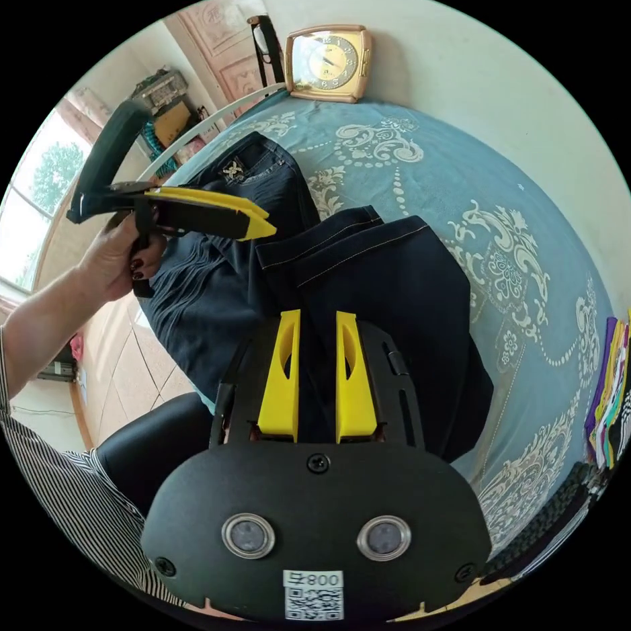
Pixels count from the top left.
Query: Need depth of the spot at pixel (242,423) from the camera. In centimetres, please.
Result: 5.9
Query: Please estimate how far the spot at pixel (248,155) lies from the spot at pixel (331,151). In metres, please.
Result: 0.197
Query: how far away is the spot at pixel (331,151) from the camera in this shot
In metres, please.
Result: 0.316
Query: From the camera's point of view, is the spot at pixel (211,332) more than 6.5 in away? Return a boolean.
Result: True
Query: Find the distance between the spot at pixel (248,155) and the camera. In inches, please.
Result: 13.3
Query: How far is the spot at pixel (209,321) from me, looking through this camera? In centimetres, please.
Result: 25.0
